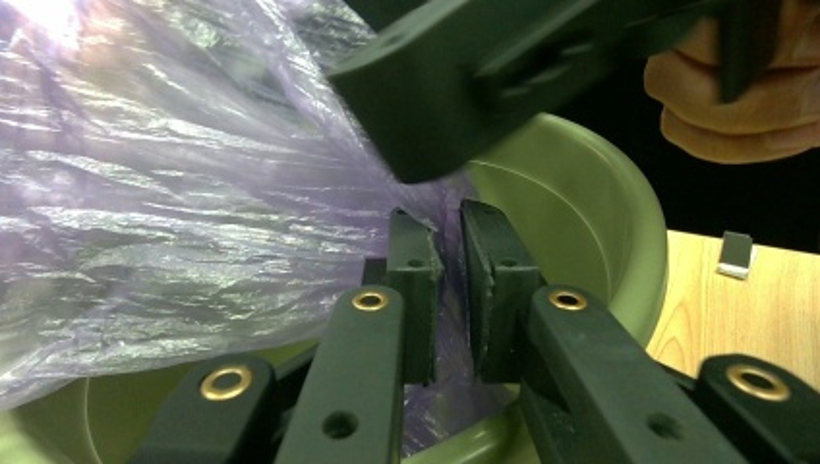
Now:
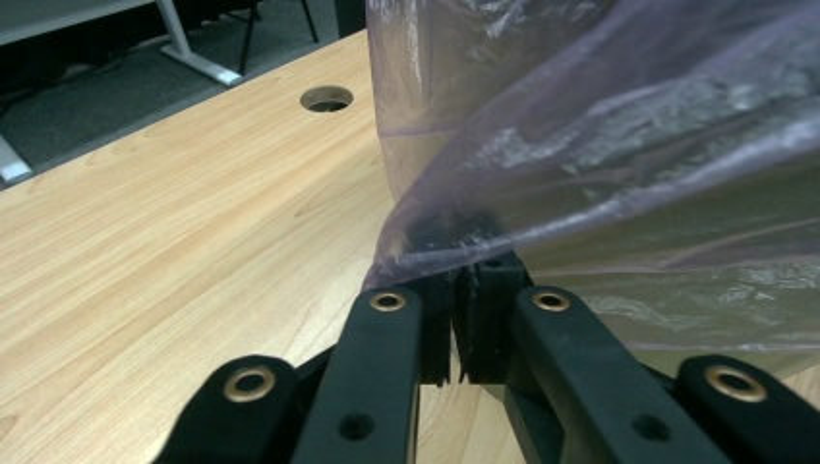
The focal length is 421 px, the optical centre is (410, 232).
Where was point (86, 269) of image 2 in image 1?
out of view
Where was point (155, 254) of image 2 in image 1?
out of view
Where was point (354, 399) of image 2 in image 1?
on the gripper
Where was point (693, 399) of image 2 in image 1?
on the gripper
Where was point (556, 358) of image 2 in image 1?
on the gripper
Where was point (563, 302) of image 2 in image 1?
on the gripper
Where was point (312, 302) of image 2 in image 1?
out of view
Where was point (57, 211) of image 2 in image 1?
out of view
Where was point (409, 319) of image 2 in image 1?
on the gripper
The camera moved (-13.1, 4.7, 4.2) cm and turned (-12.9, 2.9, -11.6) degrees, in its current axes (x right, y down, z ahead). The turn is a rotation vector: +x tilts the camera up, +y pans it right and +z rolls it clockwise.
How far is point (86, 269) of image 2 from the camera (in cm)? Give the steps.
In image 1: out of view, so can't triangulate
Depth by eye: about 25.4 cm
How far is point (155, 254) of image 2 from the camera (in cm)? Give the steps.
In image 1: out of view, so can't triangulate
Depth by eye: about 26.4 cm
